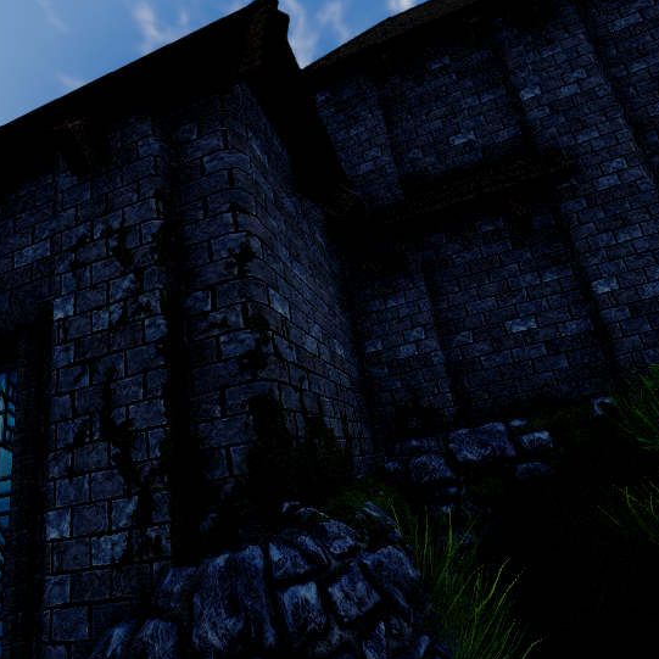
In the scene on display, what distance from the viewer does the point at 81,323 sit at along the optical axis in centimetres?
286

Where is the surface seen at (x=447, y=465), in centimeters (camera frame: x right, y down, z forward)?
(132, 152, 420)

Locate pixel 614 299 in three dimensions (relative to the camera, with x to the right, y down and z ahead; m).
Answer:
(3.36, -0.35, 4.46)

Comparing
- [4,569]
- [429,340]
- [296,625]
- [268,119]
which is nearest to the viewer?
[296,625]

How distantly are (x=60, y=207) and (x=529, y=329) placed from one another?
5052 millimetres

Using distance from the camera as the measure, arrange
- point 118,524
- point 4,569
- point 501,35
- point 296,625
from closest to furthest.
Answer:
1. point 296,625
2. point 118,524
3. point 4,569
4. point 501,35

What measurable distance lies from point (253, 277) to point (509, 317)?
11.9 feet

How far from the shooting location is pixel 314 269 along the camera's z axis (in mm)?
4364

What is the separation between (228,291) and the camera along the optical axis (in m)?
2.77

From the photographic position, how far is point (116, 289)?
2837 millimetres

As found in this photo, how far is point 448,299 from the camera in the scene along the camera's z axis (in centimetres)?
531

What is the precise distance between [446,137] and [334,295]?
10.4 feet

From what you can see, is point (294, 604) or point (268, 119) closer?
point (294, 604)

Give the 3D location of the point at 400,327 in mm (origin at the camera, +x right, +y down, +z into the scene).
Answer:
(957, -23, 5202)

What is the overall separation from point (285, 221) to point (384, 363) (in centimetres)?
231

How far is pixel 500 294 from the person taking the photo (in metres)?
5.10

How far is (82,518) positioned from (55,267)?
187 centimetres

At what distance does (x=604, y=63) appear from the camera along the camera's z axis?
5.50 meters

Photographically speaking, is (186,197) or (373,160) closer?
(186,197)

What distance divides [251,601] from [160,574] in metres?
0.68

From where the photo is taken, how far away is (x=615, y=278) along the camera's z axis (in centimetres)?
452

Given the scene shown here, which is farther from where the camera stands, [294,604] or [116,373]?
[116,373]

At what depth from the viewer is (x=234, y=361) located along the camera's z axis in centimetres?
261
